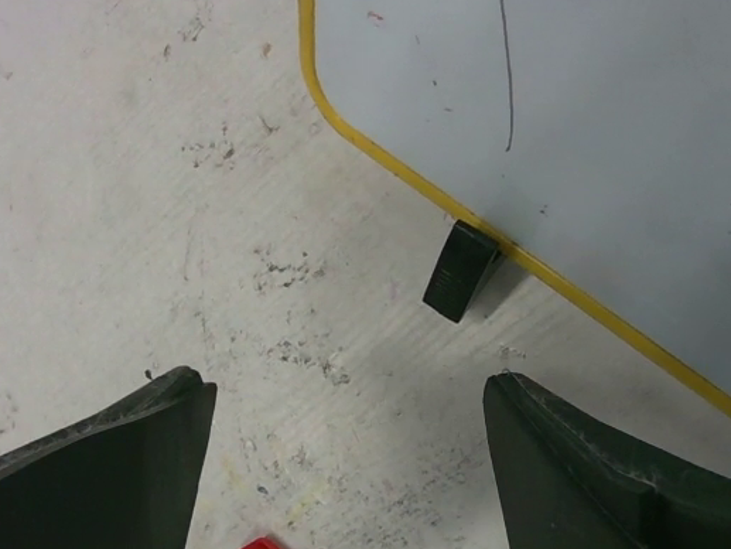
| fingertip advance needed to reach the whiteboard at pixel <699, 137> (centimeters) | 6.8 |
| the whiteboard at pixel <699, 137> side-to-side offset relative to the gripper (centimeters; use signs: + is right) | 10.1 |
